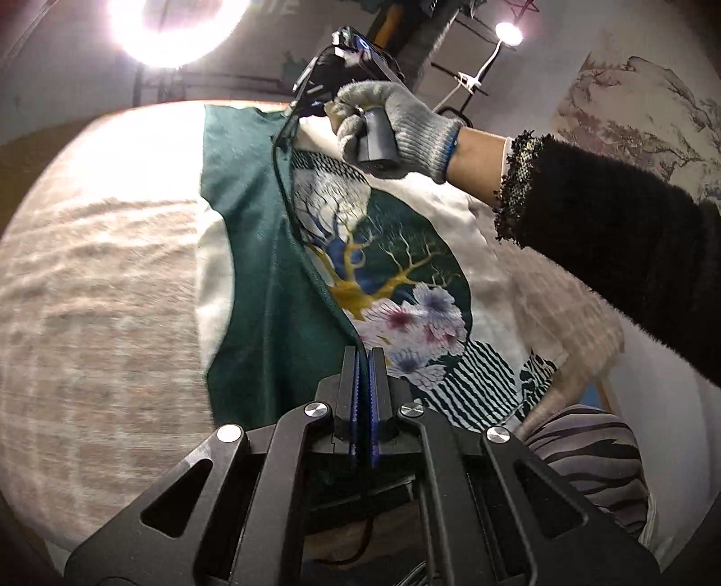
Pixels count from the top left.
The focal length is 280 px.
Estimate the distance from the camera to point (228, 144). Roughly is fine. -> 284 mm
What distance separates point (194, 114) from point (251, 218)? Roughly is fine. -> 304 mm
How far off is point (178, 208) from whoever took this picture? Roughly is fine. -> 202 mm
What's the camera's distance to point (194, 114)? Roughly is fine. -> 325 mm
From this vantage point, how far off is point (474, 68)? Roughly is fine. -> 1211 mm
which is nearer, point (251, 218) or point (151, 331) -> Point (151, 331)
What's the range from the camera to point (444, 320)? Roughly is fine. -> 225 mm
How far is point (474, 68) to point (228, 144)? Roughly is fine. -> 1736 mm
